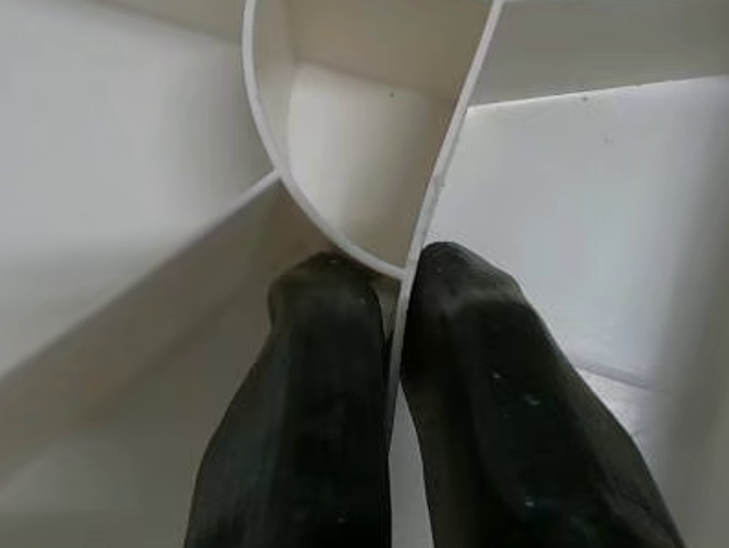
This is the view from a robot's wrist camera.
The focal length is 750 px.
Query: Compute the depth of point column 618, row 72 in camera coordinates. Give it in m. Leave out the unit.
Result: 0.118
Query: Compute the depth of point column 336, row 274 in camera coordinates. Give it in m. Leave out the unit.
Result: 0.084
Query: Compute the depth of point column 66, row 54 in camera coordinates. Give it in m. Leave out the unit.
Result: 0.126
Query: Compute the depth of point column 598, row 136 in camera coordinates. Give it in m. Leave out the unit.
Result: 0.121
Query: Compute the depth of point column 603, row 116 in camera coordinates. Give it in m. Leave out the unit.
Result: 0.121
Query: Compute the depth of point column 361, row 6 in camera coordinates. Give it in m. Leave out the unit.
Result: 0.109
